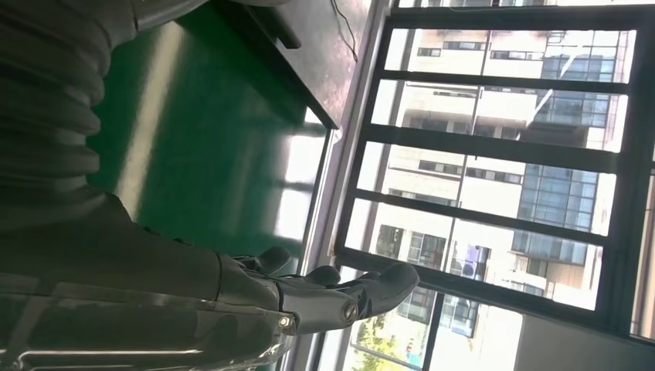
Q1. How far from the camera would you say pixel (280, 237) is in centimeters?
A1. approx. 77.7 cm

